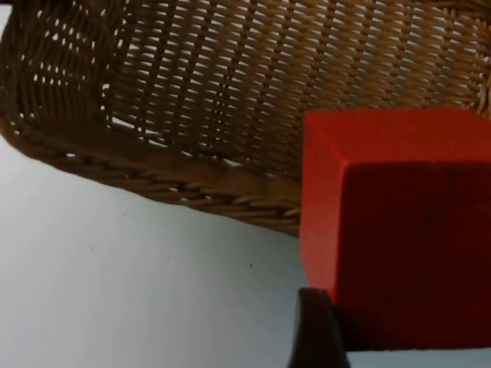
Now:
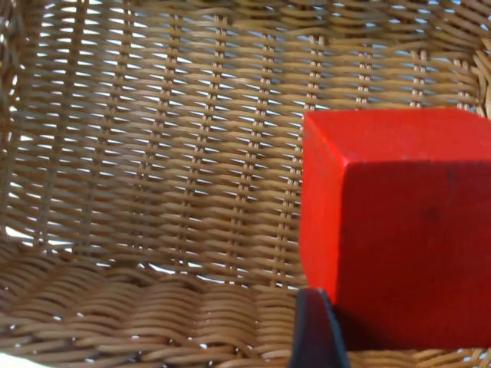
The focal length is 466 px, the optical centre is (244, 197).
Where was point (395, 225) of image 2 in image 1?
moved
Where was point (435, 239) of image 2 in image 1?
moved
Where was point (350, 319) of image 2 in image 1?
on the gripper
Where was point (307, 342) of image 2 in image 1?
on the gripper
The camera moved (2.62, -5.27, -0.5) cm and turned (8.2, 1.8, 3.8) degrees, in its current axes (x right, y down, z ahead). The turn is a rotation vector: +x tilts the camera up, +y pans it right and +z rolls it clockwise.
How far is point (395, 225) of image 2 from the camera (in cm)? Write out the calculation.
Same point in image 1: it moved, so can't triangulate
Estimated depth ≈ 10.5 cm
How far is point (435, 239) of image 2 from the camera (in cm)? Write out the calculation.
Same point in image 1: it moved, so can't triangulate
Estimated depth ≈ 10.6 cm
